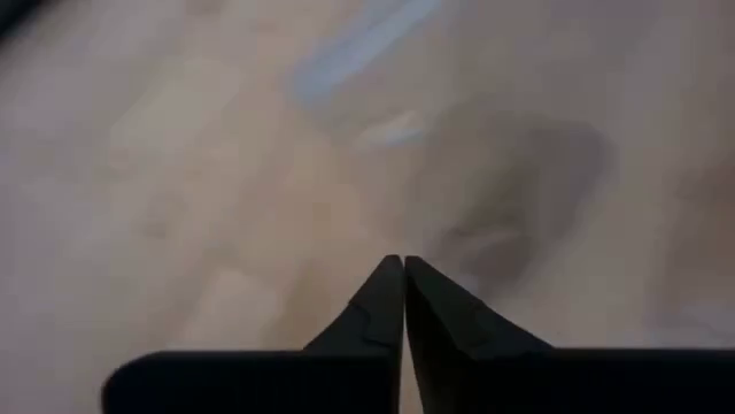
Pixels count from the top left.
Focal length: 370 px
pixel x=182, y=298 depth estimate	21.2 cm
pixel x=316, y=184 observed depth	23.6 cm
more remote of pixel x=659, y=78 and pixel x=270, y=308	pixel x=659, y=78
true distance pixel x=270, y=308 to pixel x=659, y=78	29.2 cm
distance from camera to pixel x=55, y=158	26.3 cm
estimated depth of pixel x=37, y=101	28.8 cm
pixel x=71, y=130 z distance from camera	27.3 cm
